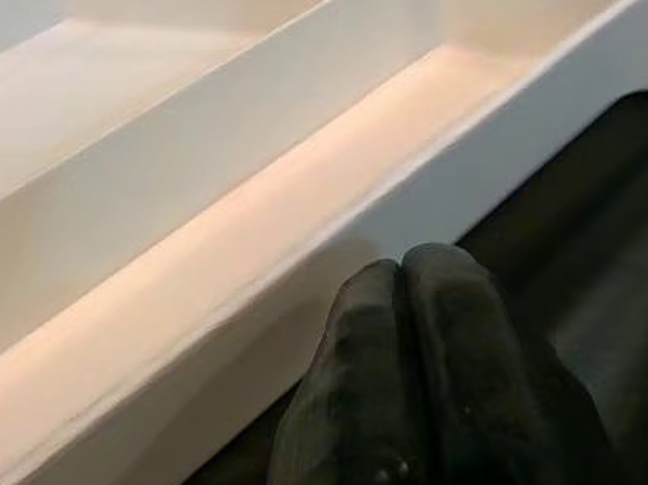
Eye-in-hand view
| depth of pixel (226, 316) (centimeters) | 9.2 |
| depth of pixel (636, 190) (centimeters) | 14.7 |
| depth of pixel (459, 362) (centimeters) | 6.4 |
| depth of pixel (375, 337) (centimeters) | 7.0 |
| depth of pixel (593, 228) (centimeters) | 14.0 |
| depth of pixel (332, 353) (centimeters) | 7.1 |
